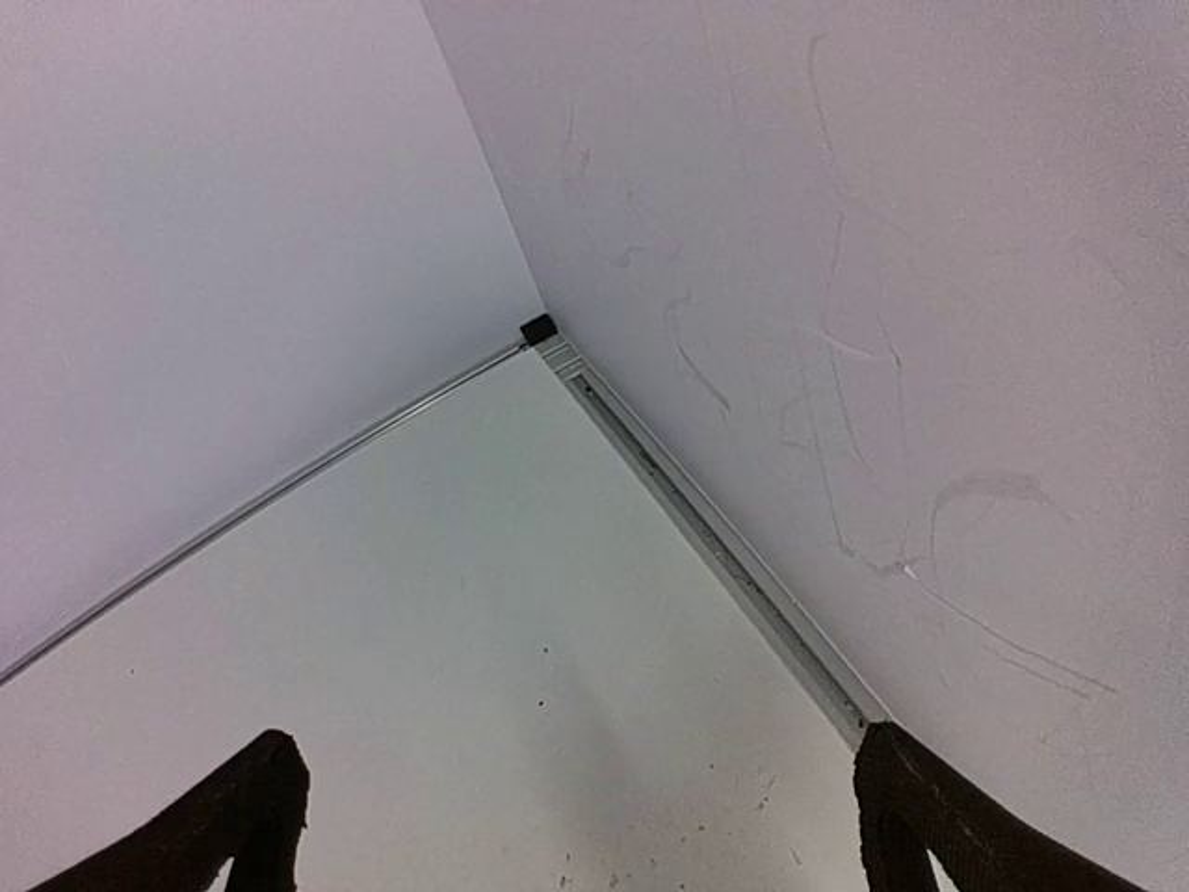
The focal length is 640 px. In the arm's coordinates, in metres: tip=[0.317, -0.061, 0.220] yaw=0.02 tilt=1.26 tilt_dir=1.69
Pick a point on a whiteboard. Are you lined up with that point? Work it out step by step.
Whiteboard: pixel (522, 688)
Going straight down, the gripper lands at: (731, 880)
Gap right in the picture ≈ -0.107 m
Gap up in the picture ≈ 0.119 m
Picture right, in the arm's axes = (cos(yaw), sin(yaw)) = (cos(0.02), sin(0.02)) = (1.000, 0.020)
Picture up, in the arm's axes = (-sin(yaw), cos(yaw)) = (-0.020, 1.000)
Move = gap right × picture right + gap up × picture up = -0.107 × (1.000, 0.020) + 0.119 × (-0.020, 1.000) = (-0.109, 0.117) m
New position = tip + move = (0.317, -0.061) + (-0.109, 0.117) = (0.208, 0.056) m
Length of the move = √((-0.109)² + 0.117²) = 0.160 m
Lined up (within 0.02 m)? 0.160 ≥ 0.02, so no
